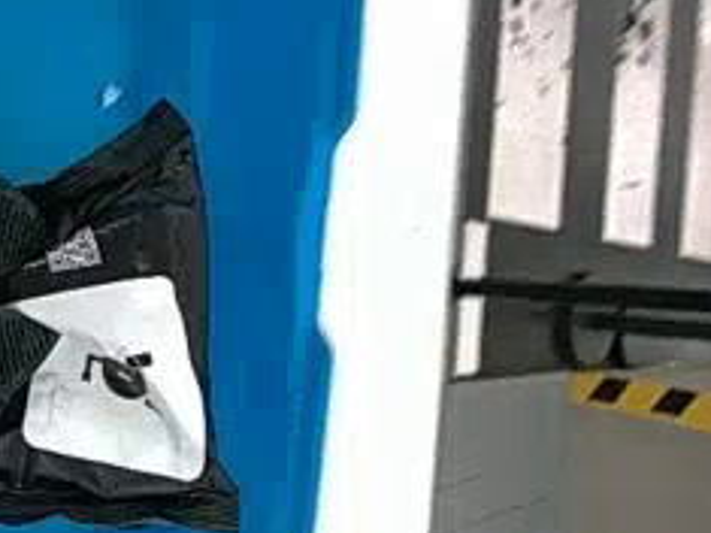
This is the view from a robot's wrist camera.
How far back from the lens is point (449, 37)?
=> From the viewpoint of this photo, point (449, 37) is 0.43 metres away.
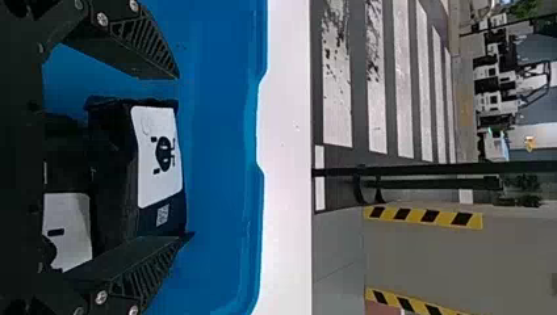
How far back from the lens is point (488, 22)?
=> From the viewpoint of this photo, point (488, 22) is 6.47 metres away.
